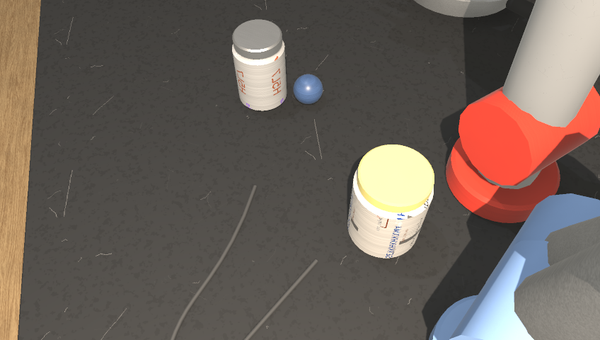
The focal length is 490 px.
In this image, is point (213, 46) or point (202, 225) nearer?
point (202, 225)

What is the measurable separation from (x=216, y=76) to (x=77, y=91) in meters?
0.196

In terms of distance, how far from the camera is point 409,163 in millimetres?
470

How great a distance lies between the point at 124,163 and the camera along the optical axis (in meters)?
0.611

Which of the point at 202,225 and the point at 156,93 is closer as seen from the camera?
the point at 202,225

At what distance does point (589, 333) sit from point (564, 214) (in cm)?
14.2

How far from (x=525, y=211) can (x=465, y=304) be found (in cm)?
13.8

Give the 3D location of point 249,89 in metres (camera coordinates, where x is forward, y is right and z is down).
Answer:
(0.623, -0.065, -0.103)

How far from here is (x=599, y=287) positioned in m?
0.263

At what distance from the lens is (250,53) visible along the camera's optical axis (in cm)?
57.5

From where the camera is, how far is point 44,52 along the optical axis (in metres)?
0.734

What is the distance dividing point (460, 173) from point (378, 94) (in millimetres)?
179

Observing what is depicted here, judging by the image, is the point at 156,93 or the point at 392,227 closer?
the point at 392,227

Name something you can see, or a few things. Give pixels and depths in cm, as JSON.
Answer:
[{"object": "ball", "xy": [308, 88], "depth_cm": 63.4}, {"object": "jar", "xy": [390, 200], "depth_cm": 44.6}]

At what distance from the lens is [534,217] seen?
0.420 metres

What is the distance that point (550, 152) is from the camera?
46.2 cm

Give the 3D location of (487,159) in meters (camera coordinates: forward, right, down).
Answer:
(0.506, 0.195, -0.011)

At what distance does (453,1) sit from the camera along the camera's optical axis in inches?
28.61
